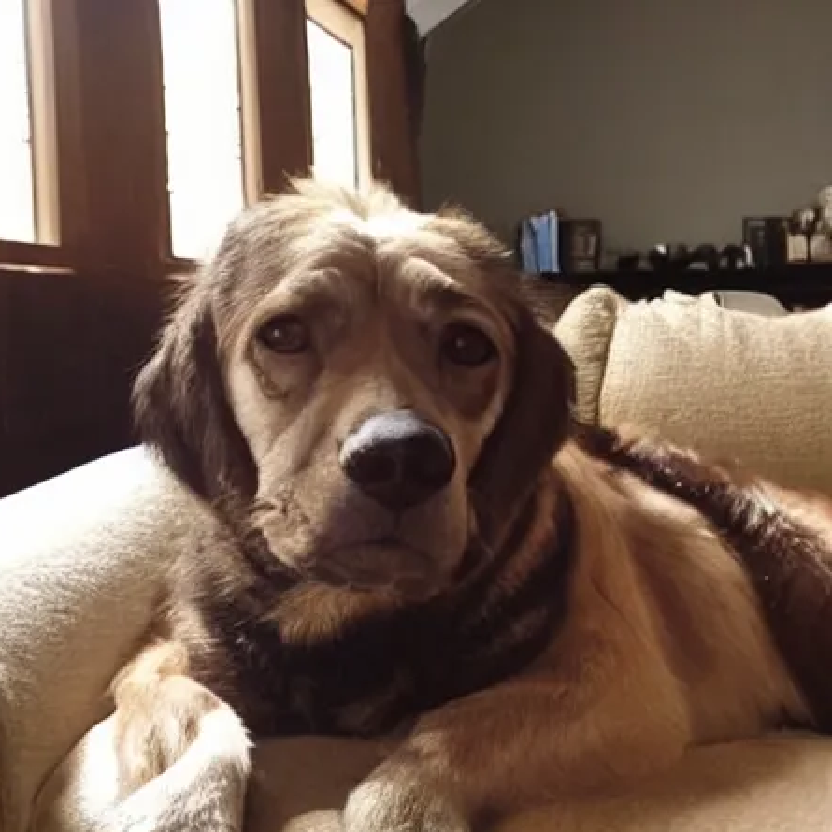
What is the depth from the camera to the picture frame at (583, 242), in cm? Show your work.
Edges: (580, 218), (580, 272)
True span across the line of sight ≈ 23.1 cm
Span in the image = 272 - 218 = 54 px
Focal length ≈ 1330 px
Depth = focal length * true span / span in the image = 1330 * 23.1 / 54 = 568.9 cm
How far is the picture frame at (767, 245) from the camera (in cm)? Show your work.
Edges: (764, 216), (764, 268)
True span across the line of sight ≈ 21.9 cm
Span in the image = 268 - 216 = 52 px
Depth = focal length * true span / span in the image = 1330 * 21.9 / 52 = 560.1 cm
